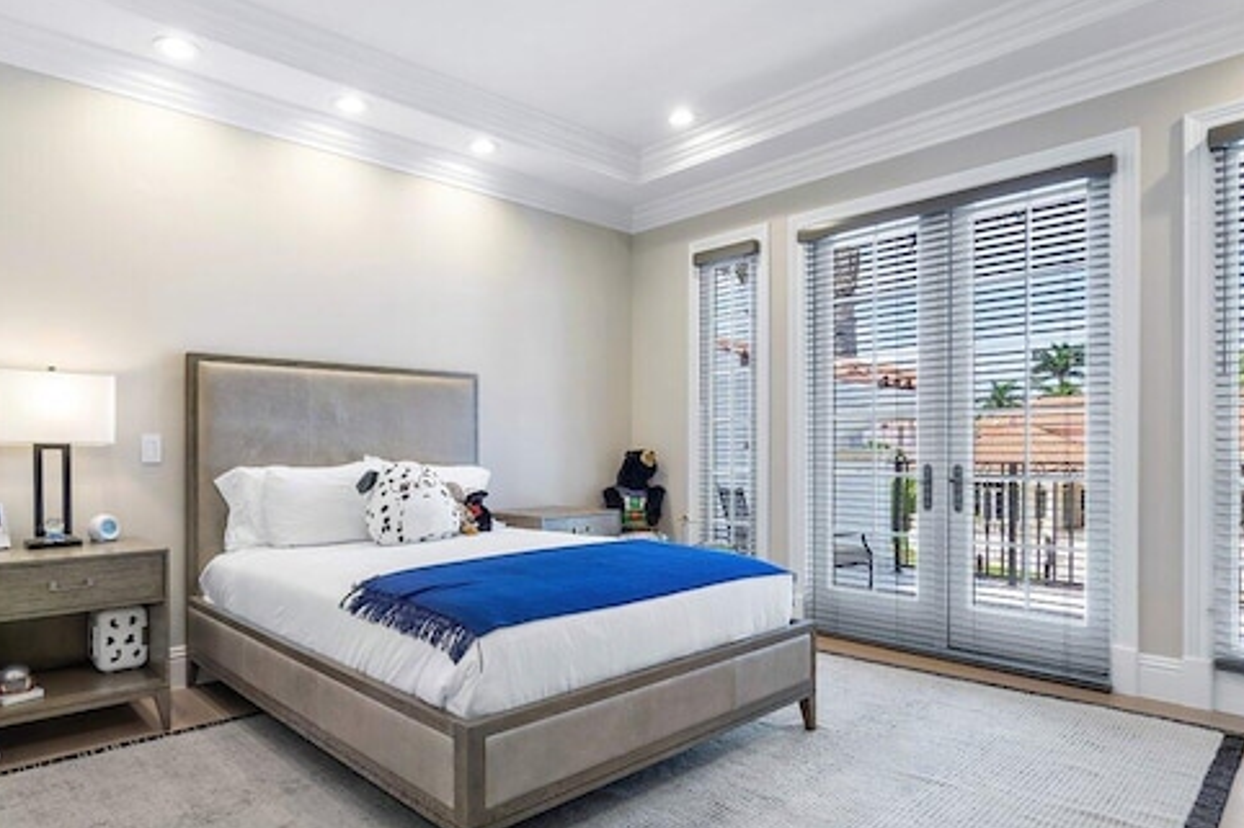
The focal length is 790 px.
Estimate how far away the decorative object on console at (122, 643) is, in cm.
321.3
